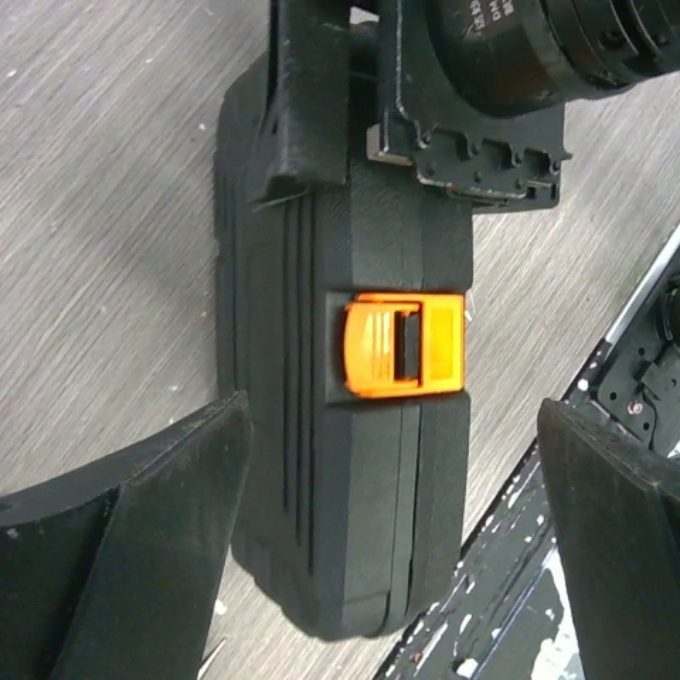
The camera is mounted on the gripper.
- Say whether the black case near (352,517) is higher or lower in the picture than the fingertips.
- lower
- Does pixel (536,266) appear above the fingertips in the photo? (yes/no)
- yes
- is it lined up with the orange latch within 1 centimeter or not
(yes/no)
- no
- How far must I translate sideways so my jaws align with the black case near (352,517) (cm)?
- 1.5 centimeters left
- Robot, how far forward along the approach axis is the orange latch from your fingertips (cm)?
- approx. 4.4 centimeters
